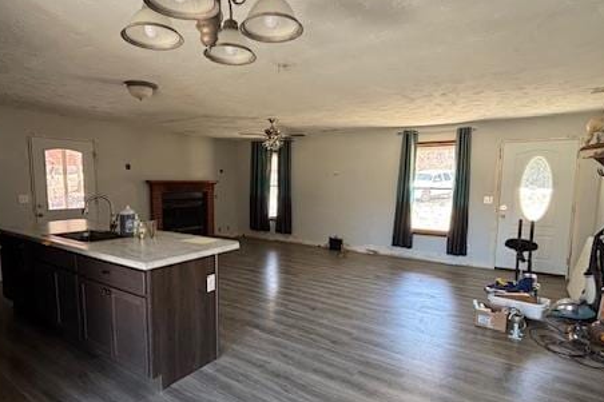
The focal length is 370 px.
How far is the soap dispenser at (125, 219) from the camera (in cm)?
333.0
